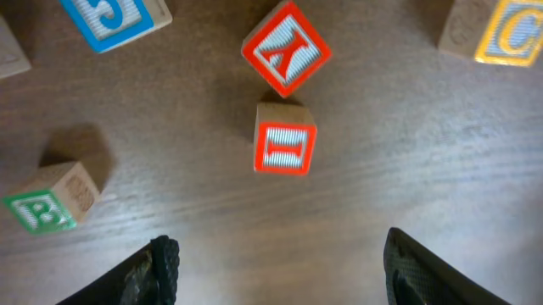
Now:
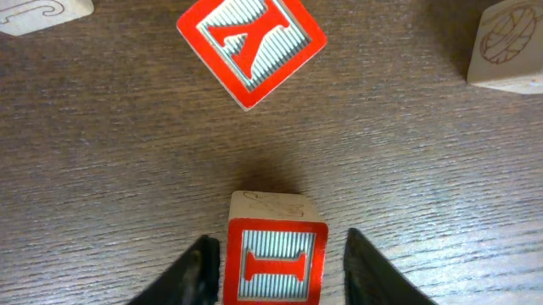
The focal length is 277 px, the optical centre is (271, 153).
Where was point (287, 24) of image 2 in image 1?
[307, 45]
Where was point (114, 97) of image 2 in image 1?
[193, 77]
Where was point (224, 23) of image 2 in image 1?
[269, 48]
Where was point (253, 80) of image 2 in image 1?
[287, 80]
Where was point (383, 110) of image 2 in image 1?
[373, 74]
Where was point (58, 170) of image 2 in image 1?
[165, 123]
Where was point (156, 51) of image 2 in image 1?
[217, 44]
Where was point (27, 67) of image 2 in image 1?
[137, 61]
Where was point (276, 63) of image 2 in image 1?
[301, 69]
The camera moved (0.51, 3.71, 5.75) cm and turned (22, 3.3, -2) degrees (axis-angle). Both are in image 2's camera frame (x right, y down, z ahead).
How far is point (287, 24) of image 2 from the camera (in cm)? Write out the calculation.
Same point in image 1: (307, 45)
Lens distortion: small
Corrected for the turn = (307, 45) rotated by (-22, -3.3, 2) degrees = (291, 158)
Shift in y = 158 − 24 = 134 px
Pixels from centre = 158 − 153 = 5 px
Depth = (focal length × move down − pixels from centre × move ahead) ÷ shift = (277 × 3.71 − 5 × 5.75) ÷ 134 = (1027.67 − 28.75) ÷ 134 = 998.92 ÷ 134 = 7.5 cm
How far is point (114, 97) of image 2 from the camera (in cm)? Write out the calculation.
Same point in image 1: (193, 77)
Lens distortion: small
Corrected for the turn = (193, 77) rotated by (-22, -3.3, 2) degrees = (179, 182)
Shift in y = 182 − 97 = 85 px
Pixels from centre = 182 − 153 = 29 px
Depth = (focal length × move down − pixels from centre × move ahead) ÷ shift = (277 × 3.71 − 29 × 5.75) ÷ 85 = (1027.67 − 166.75) ÷ 85 = 860.92 ÷ 85 = 10.1 cm
